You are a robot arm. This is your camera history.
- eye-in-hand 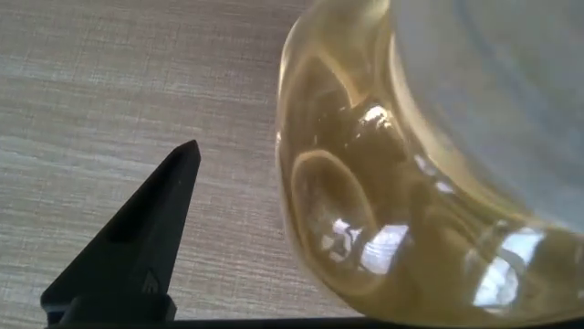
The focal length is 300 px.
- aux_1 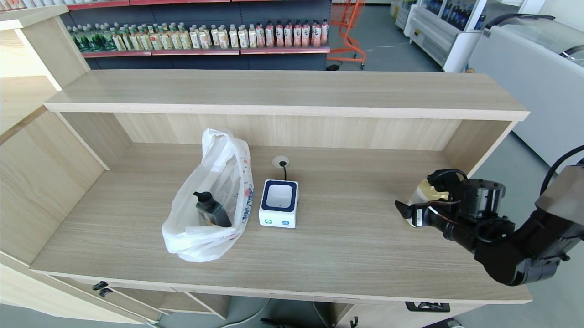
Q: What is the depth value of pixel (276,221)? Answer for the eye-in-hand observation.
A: 170 mm.
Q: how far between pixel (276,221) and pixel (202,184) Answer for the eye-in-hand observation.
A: 48 mm.
